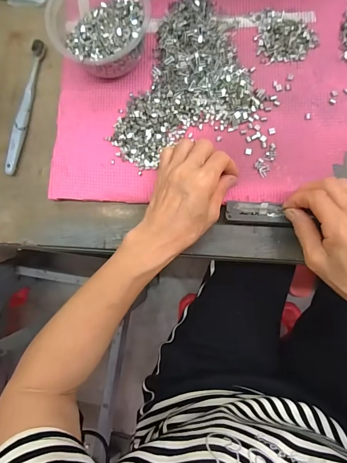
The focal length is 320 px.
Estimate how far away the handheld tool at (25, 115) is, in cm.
41.0
